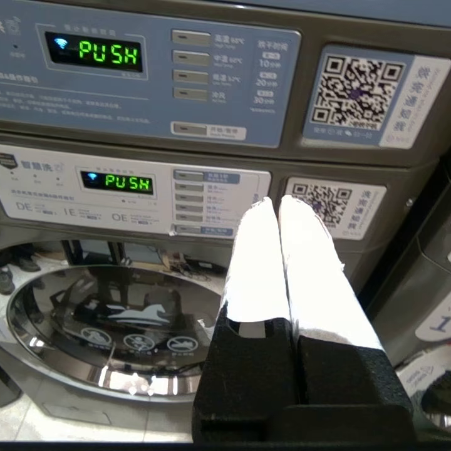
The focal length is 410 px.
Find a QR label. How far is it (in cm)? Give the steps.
Location: (359, 80)
Endpoints: (318, 87), (393, 97)
Span in the image = √((393 − 318)² + (97 − 87)²) = 76 px
Actual span ≈ 6.3 cm
Depth = focal length × actual span ÷ span in the image = 410 × 6.3 ÷ 76 = 34.0 cm
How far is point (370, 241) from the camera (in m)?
0.48
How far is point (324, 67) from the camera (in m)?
0.31
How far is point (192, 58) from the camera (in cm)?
30.3
